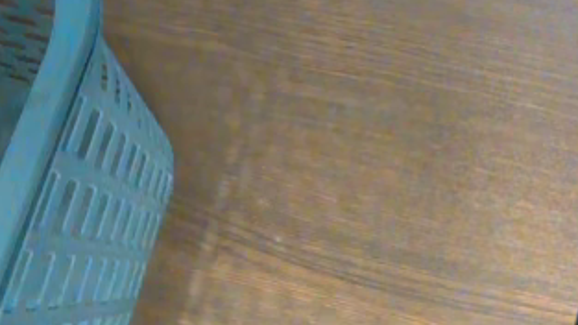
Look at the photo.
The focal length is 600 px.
Distance of pixel (91, 98) from the lens?
[A] 0.13m
[B] 0.28m
B
I'd like the distance from the camera to pixel (514, 163).
[A] 0.47m
[B] 0.83m
[C] 0.27m
A
Straight-line distance, pixel (91, 98) to pixel (462, 198)?
[A] 0.64m
[B] 0.31m
B
am i right that pixel (95, 244) is further from camera than pixel (462, 198)
[A] Yes
[B] No
B
Camera distance of pixel (383, 137)?
[A] 0.49m
[B] 0.33m
[C] 0.23m
A
